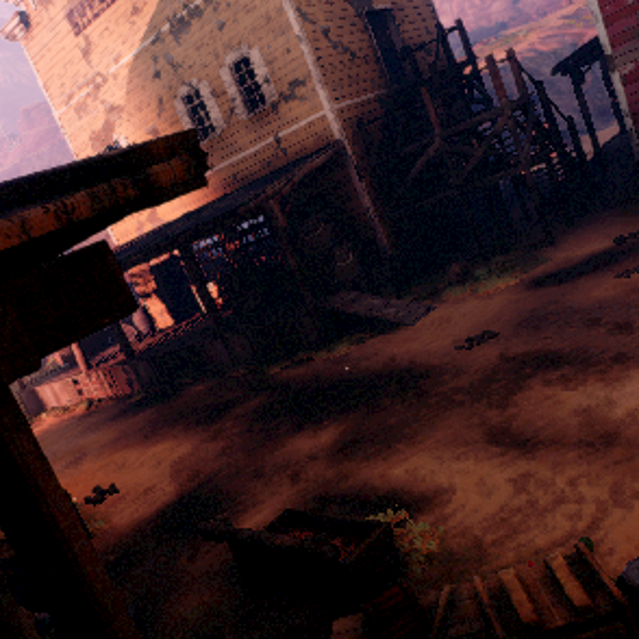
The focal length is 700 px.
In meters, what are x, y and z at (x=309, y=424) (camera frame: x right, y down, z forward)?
(-0.19, 1.74, 11.37)

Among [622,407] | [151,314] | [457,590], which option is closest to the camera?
[457,590]

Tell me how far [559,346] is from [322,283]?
7.62 metres

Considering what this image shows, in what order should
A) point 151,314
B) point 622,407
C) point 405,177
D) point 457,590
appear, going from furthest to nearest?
point 151,314 → point 405,177 → point 622,407 → point 457,590

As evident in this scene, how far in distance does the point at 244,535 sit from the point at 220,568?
178 cm

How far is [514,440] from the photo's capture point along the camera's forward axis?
8129 mm

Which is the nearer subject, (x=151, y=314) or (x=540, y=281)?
(x=540, y=281)

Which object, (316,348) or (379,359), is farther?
(316,348)

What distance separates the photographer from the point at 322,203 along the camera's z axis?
18967 millimetres

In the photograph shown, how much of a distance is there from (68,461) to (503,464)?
11.1 m

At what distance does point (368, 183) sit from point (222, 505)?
11.1 m

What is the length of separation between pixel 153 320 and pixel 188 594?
17904 mm

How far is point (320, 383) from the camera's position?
13.5 meters

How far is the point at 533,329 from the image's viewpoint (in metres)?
11.6

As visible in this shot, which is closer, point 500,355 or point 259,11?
point 500,355

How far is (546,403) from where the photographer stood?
28.7 feet

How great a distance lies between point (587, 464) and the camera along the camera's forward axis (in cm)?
703

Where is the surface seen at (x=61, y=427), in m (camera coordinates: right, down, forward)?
(-7.58, 3.16, 19.66)

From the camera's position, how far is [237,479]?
33.6 ft

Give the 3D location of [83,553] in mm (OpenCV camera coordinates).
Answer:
(-702, 693, 1973)

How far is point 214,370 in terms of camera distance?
59.0 feet

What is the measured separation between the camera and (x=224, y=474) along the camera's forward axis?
10681 millimetres

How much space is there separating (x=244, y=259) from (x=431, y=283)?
625 centimetres
